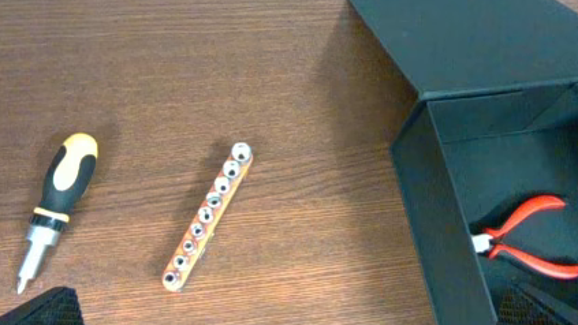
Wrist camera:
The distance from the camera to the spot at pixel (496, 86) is 31.2 cm.
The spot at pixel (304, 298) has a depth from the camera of 32.6 cm.
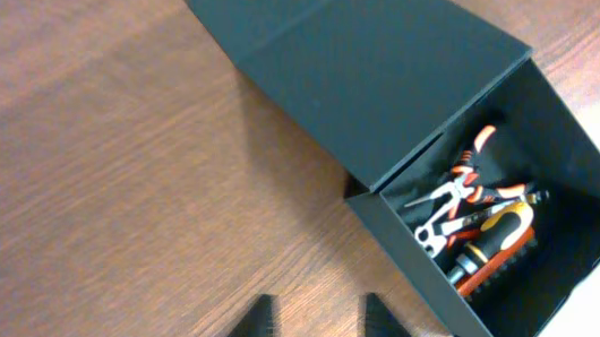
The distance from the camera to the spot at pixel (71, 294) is 31.1 cm.
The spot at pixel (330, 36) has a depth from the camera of 36.1 cm.
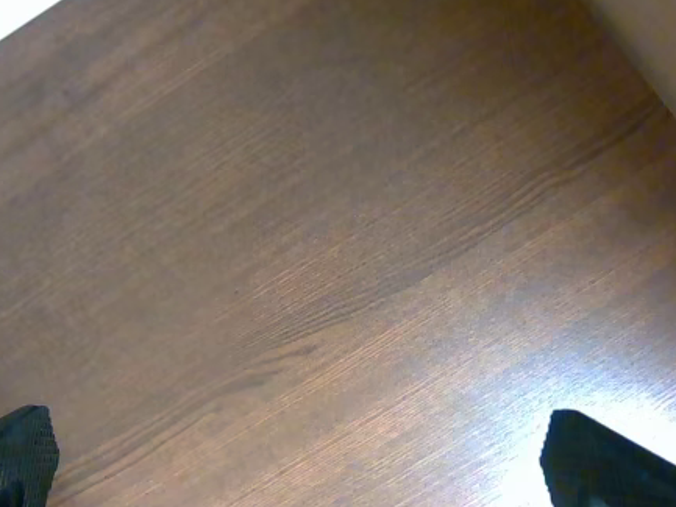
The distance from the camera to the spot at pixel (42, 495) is 8.9 cm.
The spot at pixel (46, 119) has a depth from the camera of 46.9 cm.
